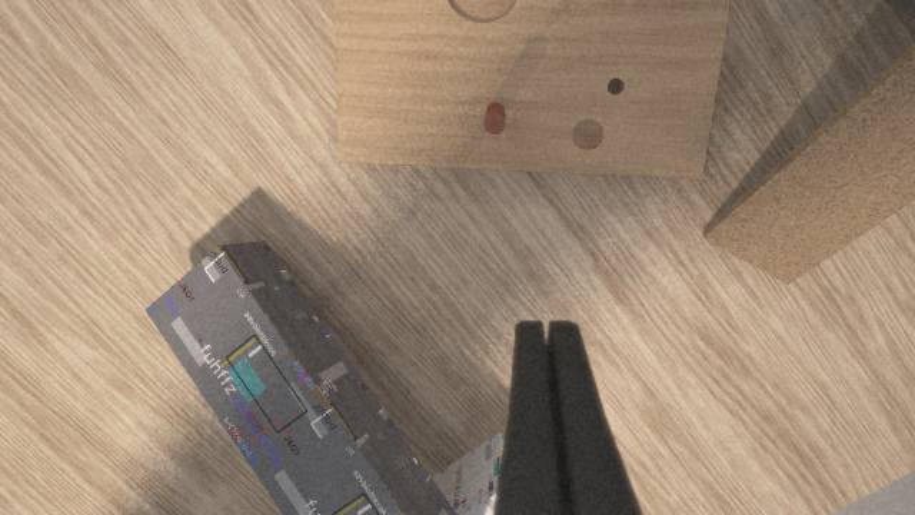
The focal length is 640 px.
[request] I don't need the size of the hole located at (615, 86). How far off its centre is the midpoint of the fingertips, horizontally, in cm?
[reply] 5.0
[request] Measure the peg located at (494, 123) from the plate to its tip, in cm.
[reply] 4.5
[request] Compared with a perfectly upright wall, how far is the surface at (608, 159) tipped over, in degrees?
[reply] 90
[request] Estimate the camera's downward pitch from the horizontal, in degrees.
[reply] 71
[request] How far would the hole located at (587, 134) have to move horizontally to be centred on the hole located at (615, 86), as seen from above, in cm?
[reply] 2.4
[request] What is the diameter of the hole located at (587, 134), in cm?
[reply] 1.4
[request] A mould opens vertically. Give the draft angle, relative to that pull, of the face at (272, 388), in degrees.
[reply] 73
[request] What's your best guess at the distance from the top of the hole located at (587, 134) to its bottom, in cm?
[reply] 0.4
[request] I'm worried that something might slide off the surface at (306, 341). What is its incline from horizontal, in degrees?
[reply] 90
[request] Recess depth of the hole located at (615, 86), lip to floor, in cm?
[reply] 0.8
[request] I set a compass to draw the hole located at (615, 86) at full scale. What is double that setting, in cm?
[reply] 0.7
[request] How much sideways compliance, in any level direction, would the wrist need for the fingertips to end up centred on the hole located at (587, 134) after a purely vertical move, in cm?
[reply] 3.3
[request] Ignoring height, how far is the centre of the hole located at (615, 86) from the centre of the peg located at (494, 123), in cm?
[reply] 5.3
